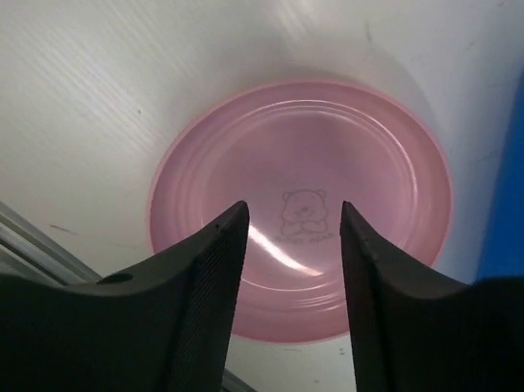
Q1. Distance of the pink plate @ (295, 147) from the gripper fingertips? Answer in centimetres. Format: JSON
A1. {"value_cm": 9.8}

